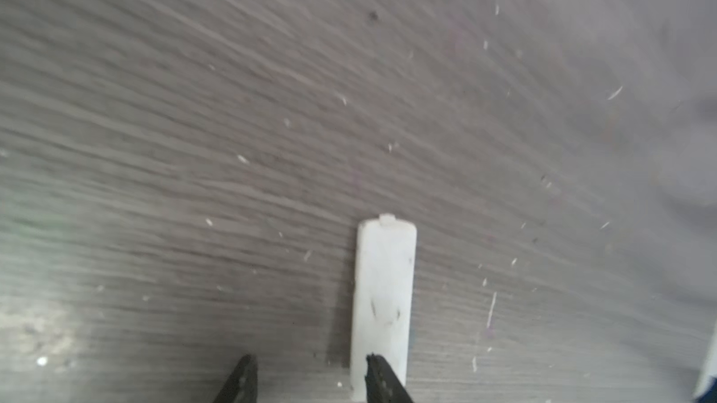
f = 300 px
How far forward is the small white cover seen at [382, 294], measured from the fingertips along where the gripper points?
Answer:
The axial distance from the jaws to the small white cover seen at [382, 294] is 24 millimeters.
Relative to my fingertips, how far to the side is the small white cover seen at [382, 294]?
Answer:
I need to move sideways to line up with the small white cover seen at [382, 294], and the move is 27 millimeters right.
